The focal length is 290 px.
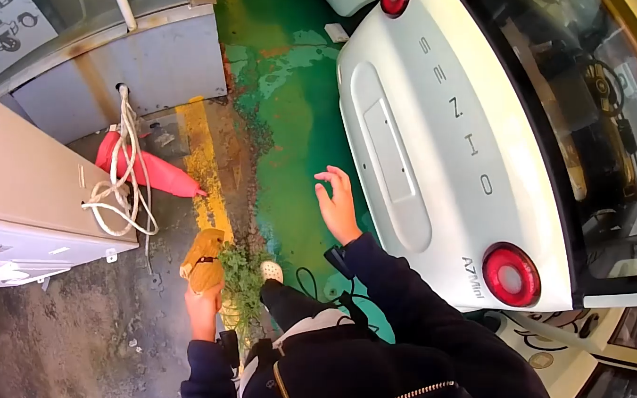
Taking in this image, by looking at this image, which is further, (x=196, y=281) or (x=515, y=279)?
(x=515, y=279)

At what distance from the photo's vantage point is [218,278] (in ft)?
1.54

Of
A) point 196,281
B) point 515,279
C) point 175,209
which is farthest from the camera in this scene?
point 175,209

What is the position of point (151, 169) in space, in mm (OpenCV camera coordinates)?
(-808, -167, 1255)

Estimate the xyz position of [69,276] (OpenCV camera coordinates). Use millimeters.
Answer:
(-1331, 375, 1092)

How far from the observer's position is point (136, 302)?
119.0 centimetres

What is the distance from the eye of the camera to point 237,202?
1.41m

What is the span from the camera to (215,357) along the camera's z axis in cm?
42.1

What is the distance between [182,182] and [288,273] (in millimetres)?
739

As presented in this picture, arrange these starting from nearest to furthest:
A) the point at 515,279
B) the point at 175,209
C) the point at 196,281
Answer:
the point at 196,281, the point at 515,279, the point at 175,209

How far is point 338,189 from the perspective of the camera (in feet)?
1.76

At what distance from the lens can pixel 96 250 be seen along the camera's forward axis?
1.14 metres

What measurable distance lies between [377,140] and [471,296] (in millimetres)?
596

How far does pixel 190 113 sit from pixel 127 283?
97.4cm

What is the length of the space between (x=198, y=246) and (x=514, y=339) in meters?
1.18

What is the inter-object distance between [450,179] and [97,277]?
163.7 centimetres

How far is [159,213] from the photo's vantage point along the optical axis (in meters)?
1.30

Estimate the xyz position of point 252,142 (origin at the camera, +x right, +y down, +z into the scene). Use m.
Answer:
(-0.339, -0.303, 1.480)

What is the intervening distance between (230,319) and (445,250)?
0.97m

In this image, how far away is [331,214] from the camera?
51.4cm

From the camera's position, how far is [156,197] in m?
1.32
